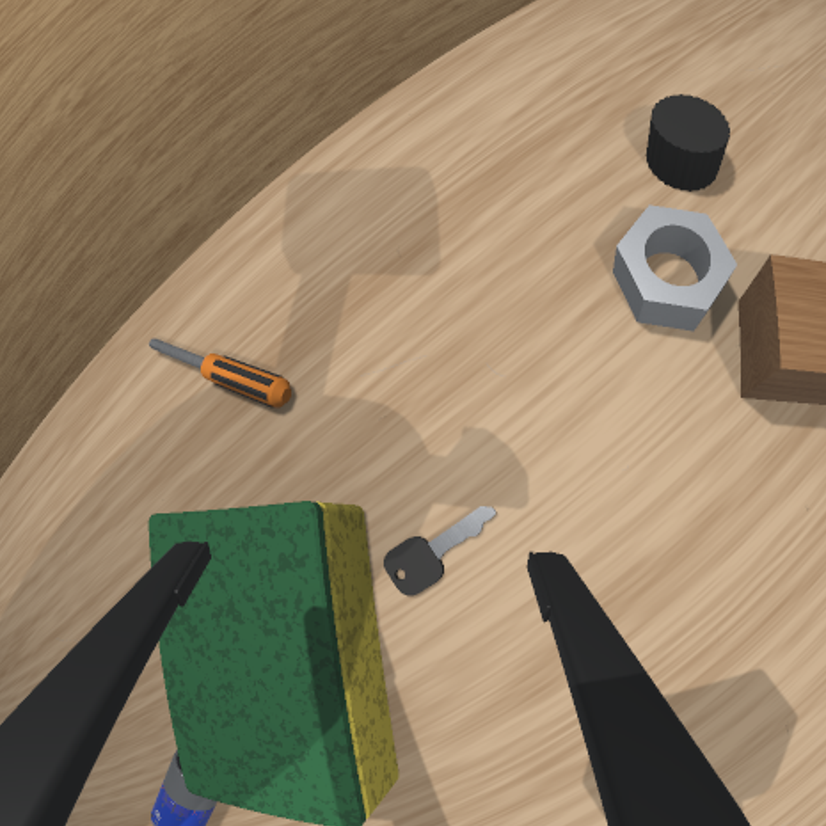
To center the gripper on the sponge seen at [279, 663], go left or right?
Left.
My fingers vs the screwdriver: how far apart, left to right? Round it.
0.07 m to the left.
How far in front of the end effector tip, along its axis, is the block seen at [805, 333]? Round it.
Roughly 0.03 m.
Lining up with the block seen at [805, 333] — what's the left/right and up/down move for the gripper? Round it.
0.13 m to the right / 0.04 m up.
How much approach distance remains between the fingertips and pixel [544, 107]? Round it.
Roughly 0.15 m.
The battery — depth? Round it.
Roughly 0.13 m.
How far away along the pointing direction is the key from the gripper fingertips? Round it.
Roughly 0.06 m.
